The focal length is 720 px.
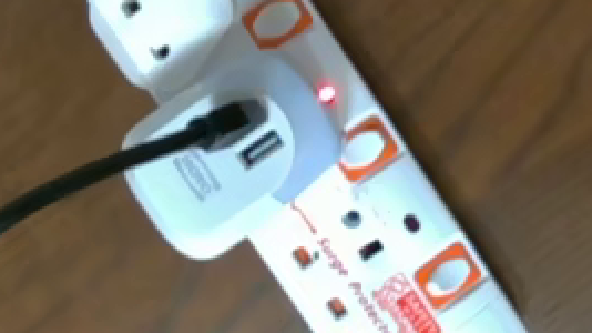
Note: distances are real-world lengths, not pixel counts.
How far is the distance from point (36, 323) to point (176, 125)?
134mm

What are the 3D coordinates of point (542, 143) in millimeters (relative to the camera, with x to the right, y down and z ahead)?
(93, -9, 268)

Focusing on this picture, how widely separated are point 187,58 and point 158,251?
3.34 inches

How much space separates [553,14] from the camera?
0.263 metres

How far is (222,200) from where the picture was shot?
0.756ft

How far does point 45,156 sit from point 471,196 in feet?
0.567

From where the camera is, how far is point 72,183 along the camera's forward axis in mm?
167

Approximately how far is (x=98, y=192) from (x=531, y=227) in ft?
0.569

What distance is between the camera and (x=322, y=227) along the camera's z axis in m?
0.258

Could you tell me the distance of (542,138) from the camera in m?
0.268

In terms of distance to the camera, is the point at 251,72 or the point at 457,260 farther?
the point at 457,260

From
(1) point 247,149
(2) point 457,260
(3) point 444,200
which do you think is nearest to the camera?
(1) point 247,149

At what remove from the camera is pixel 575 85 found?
0.264 metres

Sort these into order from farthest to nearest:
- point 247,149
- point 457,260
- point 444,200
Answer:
point 444,200, point 457,260, point 247,149

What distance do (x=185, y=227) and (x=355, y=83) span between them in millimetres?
78

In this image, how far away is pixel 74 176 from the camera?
0.550 ft

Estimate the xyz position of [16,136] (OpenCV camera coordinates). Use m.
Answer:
(-0.114, -0.012, 0.303)

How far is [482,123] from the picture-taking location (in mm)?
271

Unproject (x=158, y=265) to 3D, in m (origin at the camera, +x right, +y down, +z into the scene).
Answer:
(-0.056, 0.041, 0.298)

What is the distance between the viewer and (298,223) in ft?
0.851

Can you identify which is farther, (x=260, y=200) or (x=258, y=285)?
(x=258, y=285)

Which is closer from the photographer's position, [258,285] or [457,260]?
[457,260]
